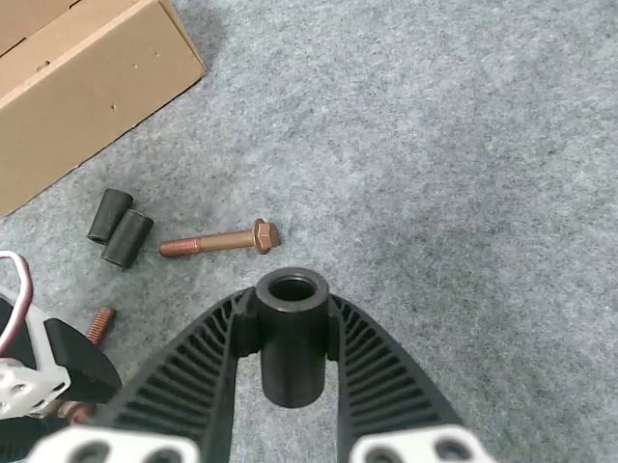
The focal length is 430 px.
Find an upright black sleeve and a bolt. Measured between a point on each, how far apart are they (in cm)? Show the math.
Upright black sleeve: at (291, 290), depth ≈ 13.1 cm
Bolt: at (217, 239), depth ≈ 25.5 cm
Difference across the image ≈ 5.2 cm
Depth difference = 25.5 - 13.1 = 12.4 cm
Distance = √(difference across the image² + depth difference²) = √(5.2² + 12.4²) = 13.4 cm
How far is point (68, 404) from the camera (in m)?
0.199
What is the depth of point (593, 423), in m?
0.184
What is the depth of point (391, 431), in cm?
8.0
